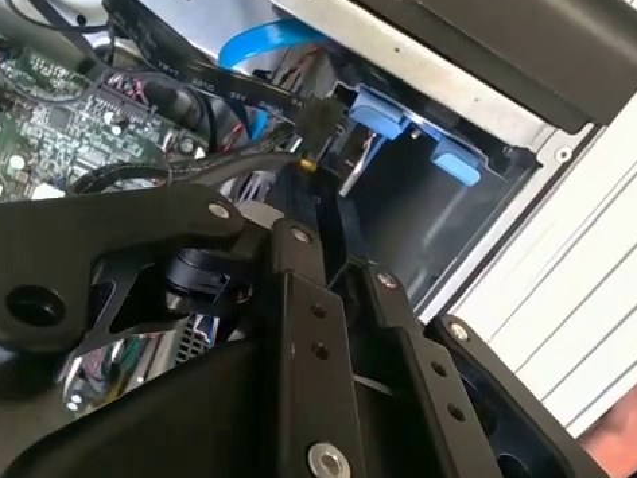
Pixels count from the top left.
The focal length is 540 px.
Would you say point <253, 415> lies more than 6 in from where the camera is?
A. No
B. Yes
A
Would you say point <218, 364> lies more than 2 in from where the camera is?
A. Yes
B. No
A
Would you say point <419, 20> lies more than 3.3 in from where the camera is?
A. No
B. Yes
B
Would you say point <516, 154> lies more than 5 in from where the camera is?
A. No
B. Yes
B
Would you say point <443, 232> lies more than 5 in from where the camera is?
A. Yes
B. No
A
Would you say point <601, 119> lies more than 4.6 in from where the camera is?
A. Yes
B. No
A
